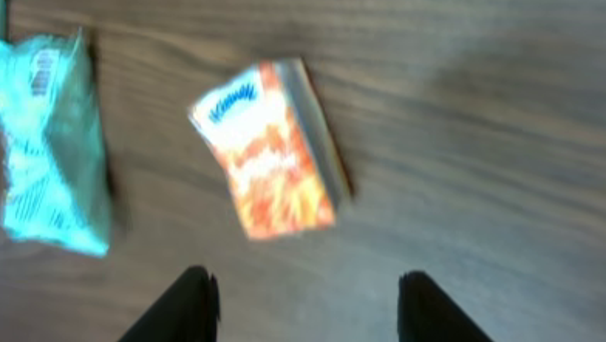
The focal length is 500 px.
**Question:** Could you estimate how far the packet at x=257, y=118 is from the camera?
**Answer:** 8.6 inches

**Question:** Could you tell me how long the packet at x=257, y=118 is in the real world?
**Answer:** 2.9 inches

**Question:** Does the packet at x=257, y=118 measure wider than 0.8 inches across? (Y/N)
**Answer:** Y

